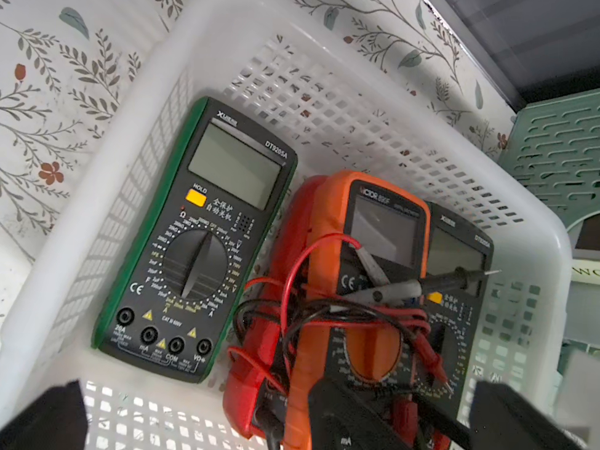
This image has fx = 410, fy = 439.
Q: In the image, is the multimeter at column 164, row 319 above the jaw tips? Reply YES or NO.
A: YES
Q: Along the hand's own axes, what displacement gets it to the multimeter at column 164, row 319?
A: left: 6.8 cm / down: 11.0 cm / forward: 13.3 cm
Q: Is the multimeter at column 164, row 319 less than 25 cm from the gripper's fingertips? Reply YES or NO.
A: YES
